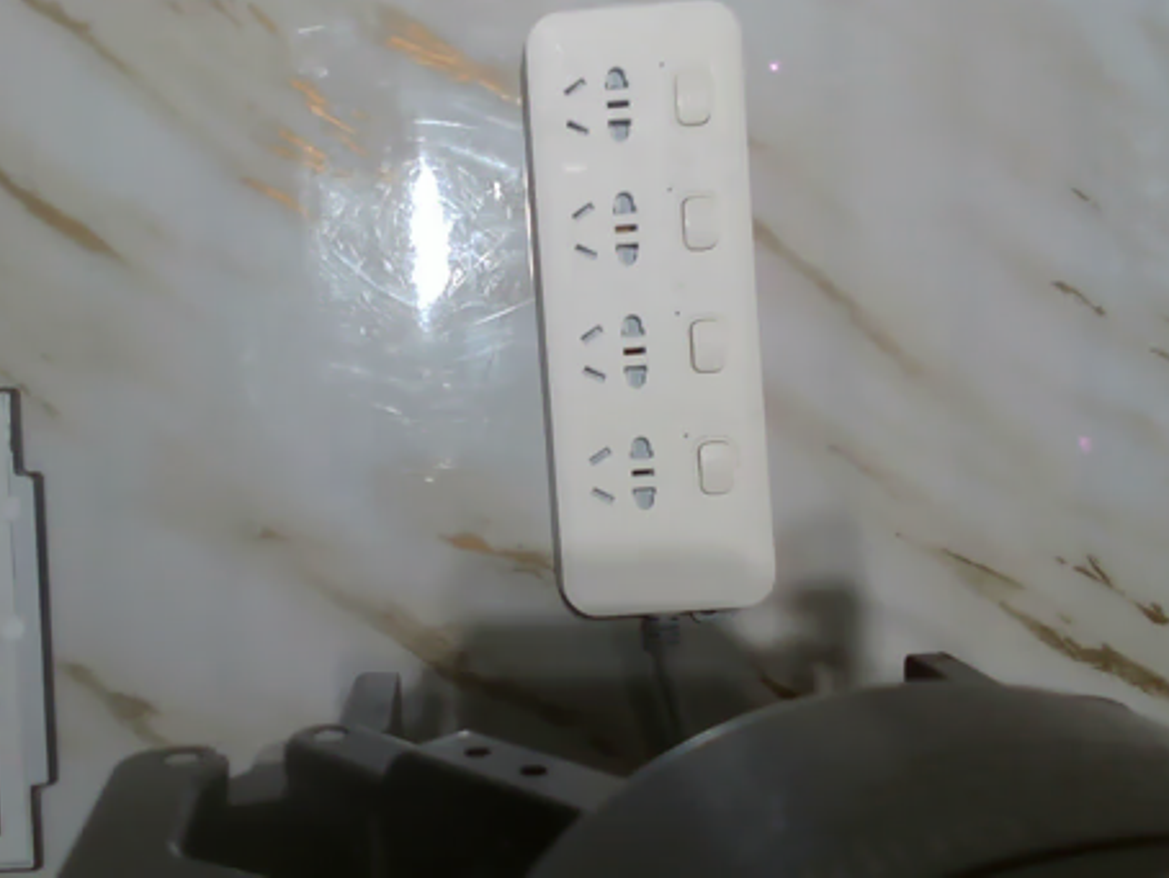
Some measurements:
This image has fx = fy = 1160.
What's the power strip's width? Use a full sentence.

From the image, the width of the power strip is estimated at 0.07 m.

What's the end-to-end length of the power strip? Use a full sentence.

A ruler laid along the power strip would read about 0.21 m.

